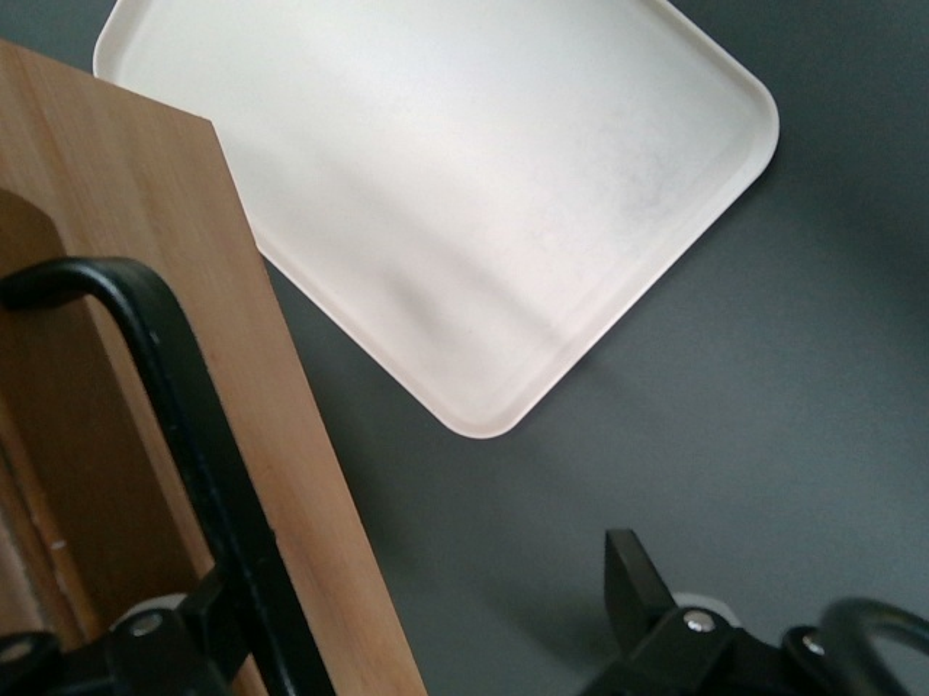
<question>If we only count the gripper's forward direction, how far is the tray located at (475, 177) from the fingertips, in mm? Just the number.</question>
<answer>208</answer>
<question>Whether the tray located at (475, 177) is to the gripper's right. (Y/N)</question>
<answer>Y.</answer>
